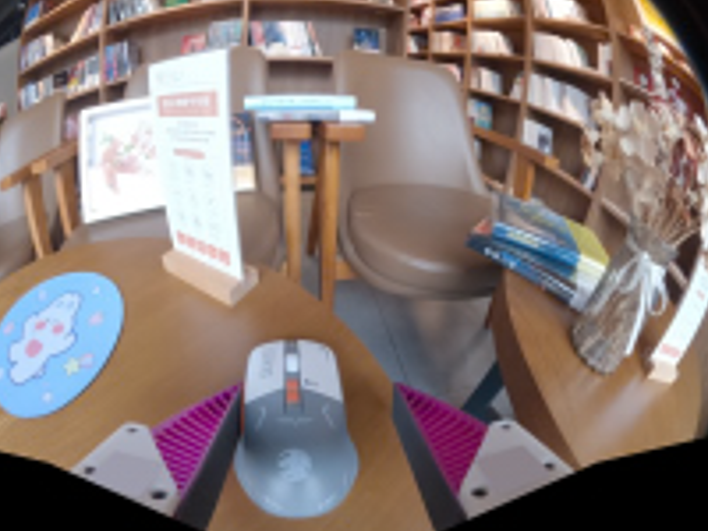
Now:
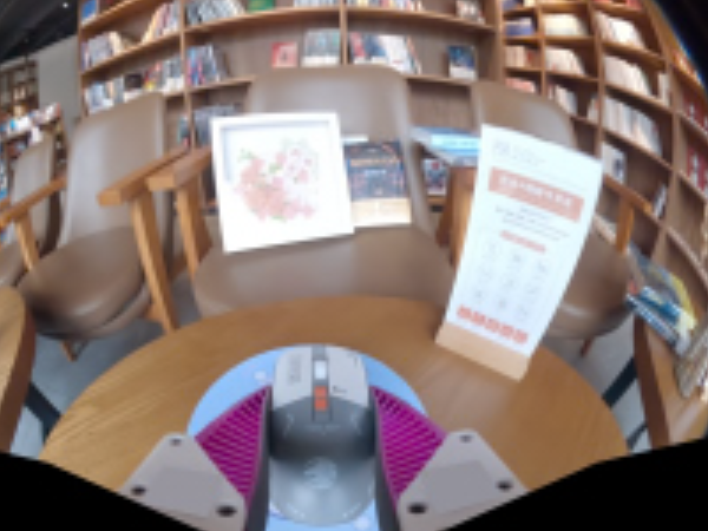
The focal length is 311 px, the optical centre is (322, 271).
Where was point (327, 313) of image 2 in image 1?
[101, 251]
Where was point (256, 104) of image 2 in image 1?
[131, 92]
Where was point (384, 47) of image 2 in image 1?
[284, 34]
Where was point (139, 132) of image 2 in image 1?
[45, 127]
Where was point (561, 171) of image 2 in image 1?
[196, 76]
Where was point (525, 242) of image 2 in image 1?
[189, 153]
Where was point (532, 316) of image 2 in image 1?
[222, 231]
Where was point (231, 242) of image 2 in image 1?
[91, 213]
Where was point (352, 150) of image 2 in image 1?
hidden
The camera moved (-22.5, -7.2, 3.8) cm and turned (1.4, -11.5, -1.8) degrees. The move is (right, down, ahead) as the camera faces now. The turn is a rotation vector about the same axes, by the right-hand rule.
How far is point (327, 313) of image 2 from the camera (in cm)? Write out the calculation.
Same point in image 1: (101, 251)
Lens distortion: too large to triangulate
Depth by eye: about 34.8 cm
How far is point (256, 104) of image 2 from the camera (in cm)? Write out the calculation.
Same point in image 1: (131, 92)
Lens distortion: too large to triangulate
Depth by eye: about 73.7 cm
